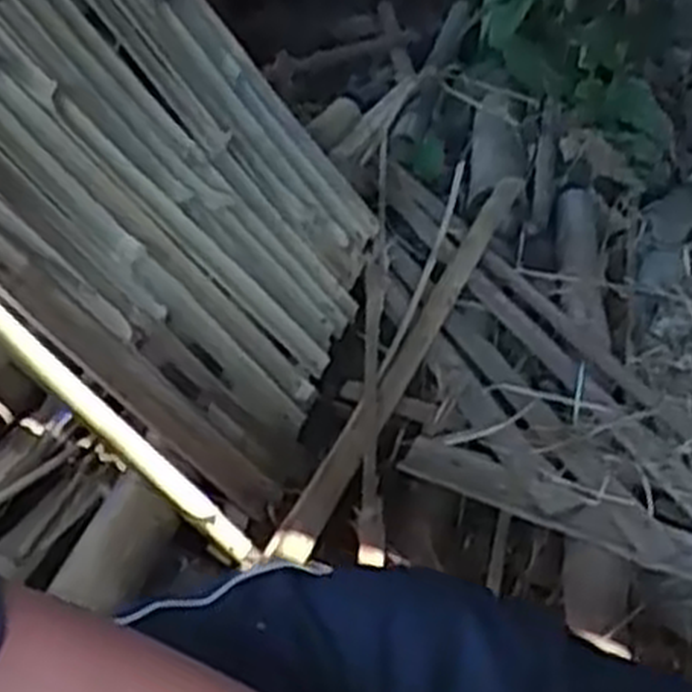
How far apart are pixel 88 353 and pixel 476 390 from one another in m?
0.387

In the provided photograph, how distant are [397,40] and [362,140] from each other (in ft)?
1.435

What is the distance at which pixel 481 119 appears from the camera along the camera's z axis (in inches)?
59.87

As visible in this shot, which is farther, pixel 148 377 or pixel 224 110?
pixel 224 110

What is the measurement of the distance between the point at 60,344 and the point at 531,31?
798 mm

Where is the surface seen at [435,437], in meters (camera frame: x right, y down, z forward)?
(0.085, 0.087, 1.060)

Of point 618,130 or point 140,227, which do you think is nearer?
point 140,227

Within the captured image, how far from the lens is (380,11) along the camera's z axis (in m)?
1.892

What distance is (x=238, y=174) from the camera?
112.7cm

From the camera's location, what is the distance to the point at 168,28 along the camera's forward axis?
1072 mm

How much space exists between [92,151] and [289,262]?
263 mm

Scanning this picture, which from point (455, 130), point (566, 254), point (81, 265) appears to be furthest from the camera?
point (455, 130)

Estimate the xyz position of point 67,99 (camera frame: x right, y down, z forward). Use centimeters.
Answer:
(-23.9, -21.2, 95.3)

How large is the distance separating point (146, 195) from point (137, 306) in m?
0.112

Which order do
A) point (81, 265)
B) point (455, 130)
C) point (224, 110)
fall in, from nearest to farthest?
point (81, 265), point (224, 110), point (455, 130)

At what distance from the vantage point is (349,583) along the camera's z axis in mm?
481

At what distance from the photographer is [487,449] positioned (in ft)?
3.409

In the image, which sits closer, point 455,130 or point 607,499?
point 607,499

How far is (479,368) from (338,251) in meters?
0.212

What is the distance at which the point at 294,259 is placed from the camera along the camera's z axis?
3.832ft

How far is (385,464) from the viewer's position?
3.383ft

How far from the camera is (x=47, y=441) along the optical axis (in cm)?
102.5

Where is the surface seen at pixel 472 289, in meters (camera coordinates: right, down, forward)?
(0.138, -0.062, 1.225)
